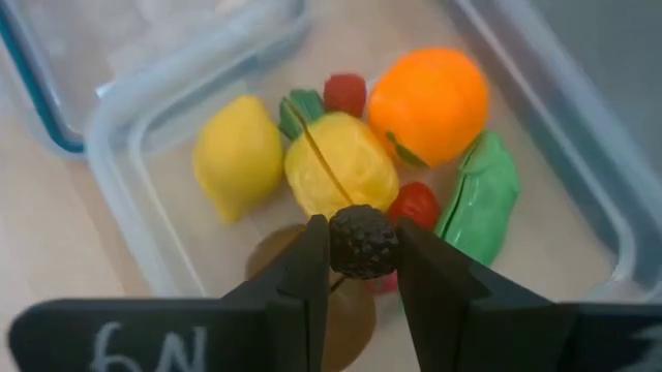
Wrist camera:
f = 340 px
the depth at the small dark bumpy berry seen at column 363, row 241? [centimetres]
9.9 centimetres, roughly.
the depth at the point at column 311, row 162? [centimetres]
14.8 centimetres, roughly.
the depth at the point at column 658, row 242? [centimetres]
11.6 centimetres, roughly.
